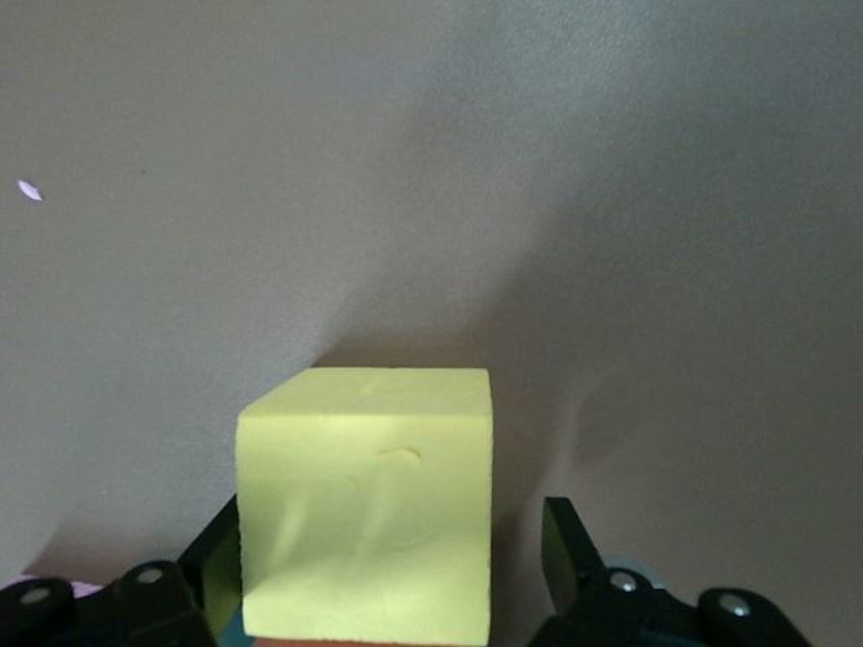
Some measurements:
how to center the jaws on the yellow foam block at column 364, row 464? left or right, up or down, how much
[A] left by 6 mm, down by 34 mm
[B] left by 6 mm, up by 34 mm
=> B
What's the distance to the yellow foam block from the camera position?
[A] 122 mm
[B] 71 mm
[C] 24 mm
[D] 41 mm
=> A
